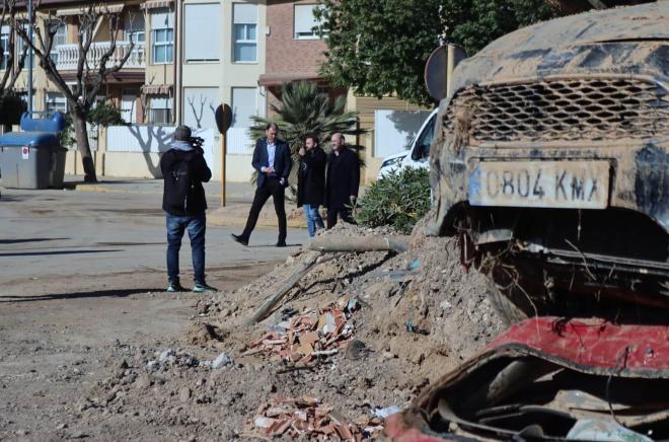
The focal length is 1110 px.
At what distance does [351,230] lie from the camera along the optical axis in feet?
34.4

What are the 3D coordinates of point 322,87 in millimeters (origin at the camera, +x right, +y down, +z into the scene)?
(-416, -4757, 39625)

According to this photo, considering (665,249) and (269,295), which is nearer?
(665,249)

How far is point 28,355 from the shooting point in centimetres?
845

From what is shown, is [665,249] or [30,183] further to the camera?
[30,183]

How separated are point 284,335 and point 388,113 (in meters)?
27.9

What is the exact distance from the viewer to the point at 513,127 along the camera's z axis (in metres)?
4.54

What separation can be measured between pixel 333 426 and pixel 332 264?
363 centimetres

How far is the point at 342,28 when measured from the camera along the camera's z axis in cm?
3159

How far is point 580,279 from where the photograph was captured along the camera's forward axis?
4.78m

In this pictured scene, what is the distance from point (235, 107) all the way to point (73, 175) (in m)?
7.04

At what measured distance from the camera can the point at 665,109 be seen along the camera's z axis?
4074 mm

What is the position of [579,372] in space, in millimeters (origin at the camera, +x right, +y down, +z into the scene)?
(1151, 713, 5223)

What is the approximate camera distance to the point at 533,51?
4633 mm

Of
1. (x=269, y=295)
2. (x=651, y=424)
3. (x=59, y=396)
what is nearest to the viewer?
(x=651, y=424)

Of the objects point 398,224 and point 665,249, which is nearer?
point 665,249

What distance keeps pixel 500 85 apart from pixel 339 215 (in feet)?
38.2

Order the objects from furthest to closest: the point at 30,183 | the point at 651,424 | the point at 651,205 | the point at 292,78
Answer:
1. the point at 292,78
2. the point at 30,183
3. the point at 651,424
4. the point at 651,205

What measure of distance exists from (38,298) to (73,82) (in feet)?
142

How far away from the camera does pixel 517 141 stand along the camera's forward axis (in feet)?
14.7

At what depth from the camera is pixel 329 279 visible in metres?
9.34

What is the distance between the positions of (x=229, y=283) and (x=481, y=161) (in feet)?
25.9

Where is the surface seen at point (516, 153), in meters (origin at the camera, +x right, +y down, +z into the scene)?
(0.73, -0.27, 4.46)
